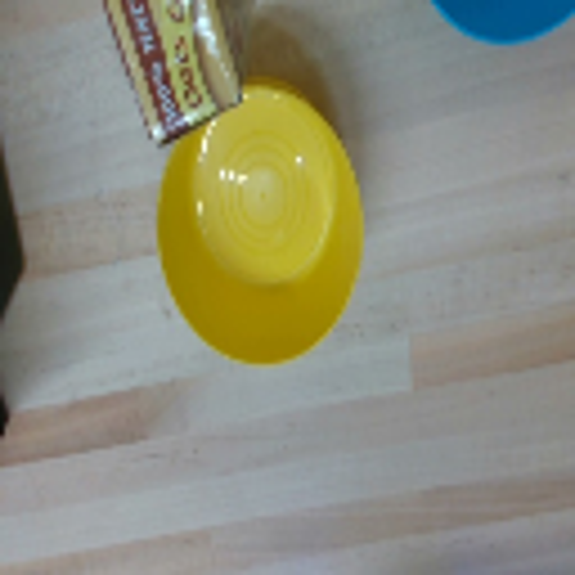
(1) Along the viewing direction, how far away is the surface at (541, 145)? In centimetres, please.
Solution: 32.2
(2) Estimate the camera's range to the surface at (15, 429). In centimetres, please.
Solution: 39.3
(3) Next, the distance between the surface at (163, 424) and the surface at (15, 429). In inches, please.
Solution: 4.1
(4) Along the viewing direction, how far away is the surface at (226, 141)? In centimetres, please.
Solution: 31.8
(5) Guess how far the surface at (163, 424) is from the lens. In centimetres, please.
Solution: 39.3
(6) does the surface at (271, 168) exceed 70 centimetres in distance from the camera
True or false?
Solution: false
